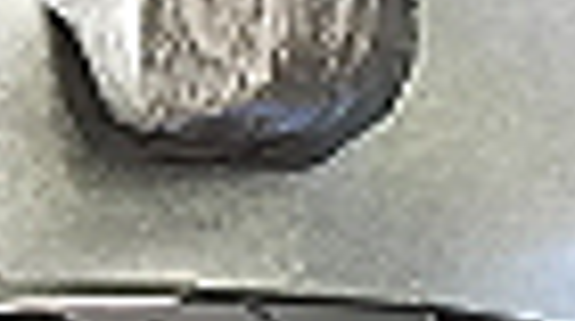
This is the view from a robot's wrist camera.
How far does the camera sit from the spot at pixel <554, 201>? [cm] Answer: 109.4
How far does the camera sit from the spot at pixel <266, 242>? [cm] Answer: 84.3
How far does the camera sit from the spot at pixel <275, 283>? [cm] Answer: 83.8
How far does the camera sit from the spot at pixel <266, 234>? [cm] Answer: 84.6
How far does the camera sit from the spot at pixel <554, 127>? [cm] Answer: 112.0
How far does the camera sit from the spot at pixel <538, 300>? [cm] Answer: 104.6
